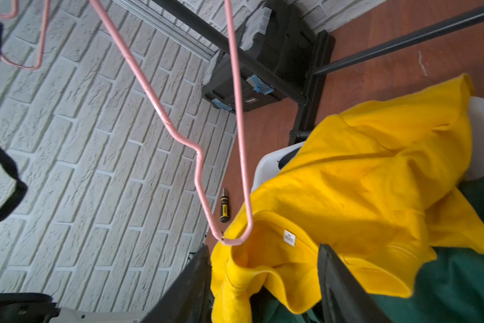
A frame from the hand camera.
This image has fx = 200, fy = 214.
gripper has to go right for the yellow t-shirt at column 374, row 169?
(1) Yes
(2) No
(1)
How far does the hand need to go straight ahead to be even with the yellow t-shirt at column 374, row 169?
(1) 0.17 m
(2) 0.10 m
(2)
